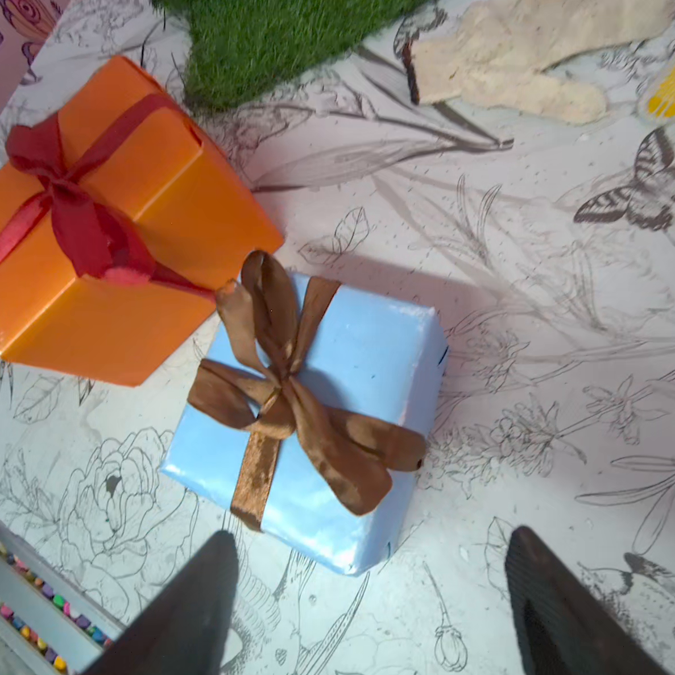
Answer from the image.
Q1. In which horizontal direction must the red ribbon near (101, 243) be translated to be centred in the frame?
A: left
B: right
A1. B

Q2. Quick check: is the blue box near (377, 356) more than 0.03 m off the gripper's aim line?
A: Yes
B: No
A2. B

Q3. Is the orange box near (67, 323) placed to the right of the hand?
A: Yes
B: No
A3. B

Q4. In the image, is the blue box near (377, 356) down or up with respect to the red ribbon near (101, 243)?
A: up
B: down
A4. B

